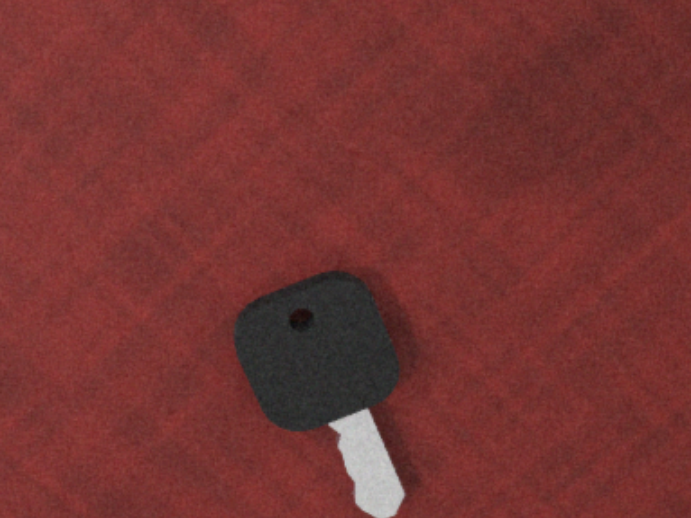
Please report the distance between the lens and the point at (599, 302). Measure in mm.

~202 millimeters

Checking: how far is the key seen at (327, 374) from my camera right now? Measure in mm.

~197 millimeters

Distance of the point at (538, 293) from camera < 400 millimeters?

yes

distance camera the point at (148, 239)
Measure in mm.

~189 millimeters

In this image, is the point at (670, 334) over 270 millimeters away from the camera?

no

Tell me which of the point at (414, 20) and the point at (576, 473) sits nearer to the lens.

the point at (414, 20)

